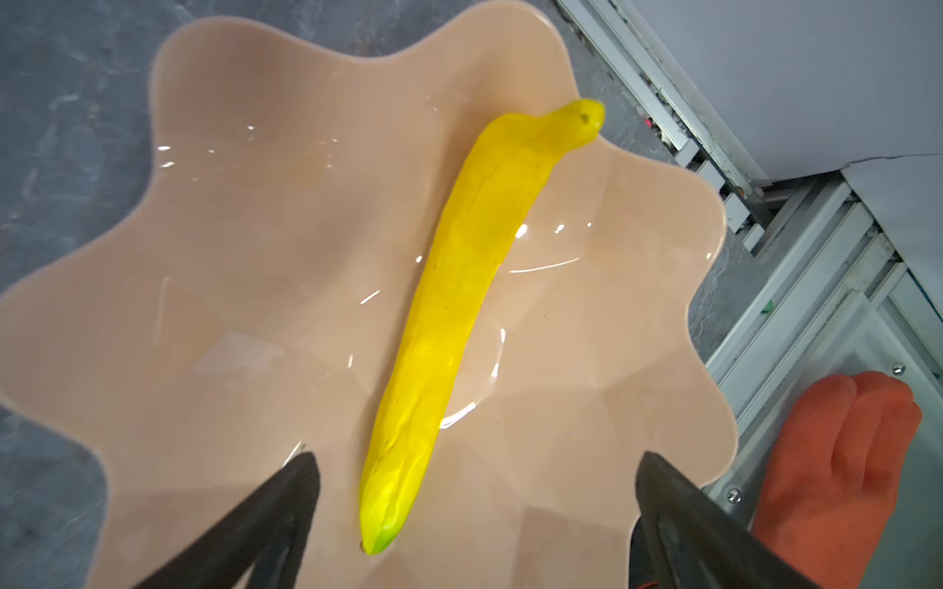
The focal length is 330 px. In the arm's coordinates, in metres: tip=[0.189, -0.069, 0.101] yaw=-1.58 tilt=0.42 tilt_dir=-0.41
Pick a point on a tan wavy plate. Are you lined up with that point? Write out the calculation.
Tan wavy plate: at (230, 254)
Where the gripper would land: (453, 395)
Offset right in the image ≈ -0.089 m
Offset up in the image ≈ 0.060 m
Image right, in the arm's axes = (cos(yaw), sin(yaw)) = (cos(-1.58), sin(-1.58)) = (-0.009, -1.000)
Image up, in the arm's axes = (-sin(yaw), cos(yaw)) = (1.000, -0.009)
Move = offset right × image right + offset up × image up = -0.089 × (-0.009, -1.000) + 0.060 × (1.000, -0.009) = (0.061, 0.088) m
Target = tip + move = (0.189, -0.069) + (0.061, 0.088) = (0.250, 0.019) m
Distance to move = √(0.061² + 0.088²) = 0.107 m
Lined up (within 0.02 m)? 0.107 ≥ 0.02, so no
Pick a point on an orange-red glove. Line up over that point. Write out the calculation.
Orange-red glove: at (836, 459)
Where the gripper would land: (453, 395)
Offset right in the image ≈ 0.258 m
Offset up in the image ≈ -0.065 m
Image right, in the arm's axes = (cos(yaw), sin(yaw)) = (cos(-1.58), sin(-1.58)) = (-0.009, -1.000)
Image up, in the arm's axes = (-sin(yaw), cos(yaw)) = (1.000, -0.009)
Move = offset right × image right + offset up × image up = 0.258 × (-0.009, -1.000) + (-0.065) × (1.000, -0.009) = (-0.067, -0.257) m
Target = tip + move = (0.189, -0.069) + (-0.067, -0.257) = (0.122, -0.326) m
Distance to move = √((-0.067)² + (-0.257)²) = 0.266 m
Lined up before the move (within 0.02 m)? 0.266 ≥ 0.02, so no
